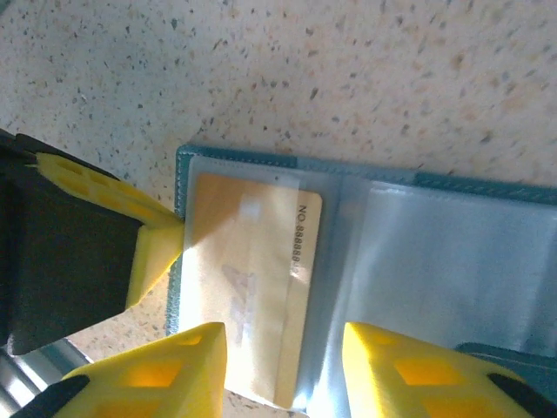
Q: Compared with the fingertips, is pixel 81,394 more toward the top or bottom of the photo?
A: Bottom.
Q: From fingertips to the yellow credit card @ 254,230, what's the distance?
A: 0.046 m.
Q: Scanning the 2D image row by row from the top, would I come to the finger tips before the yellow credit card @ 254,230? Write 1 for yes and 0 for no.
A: 0.
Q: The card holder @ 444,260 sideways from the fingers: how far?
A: 0.052 m to the right.
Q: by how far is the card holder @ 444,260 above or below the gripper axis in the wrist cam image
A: 0.009 m up.
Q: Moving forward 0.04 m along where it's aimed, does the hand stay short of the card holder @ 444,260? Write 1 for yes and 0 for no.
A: 0
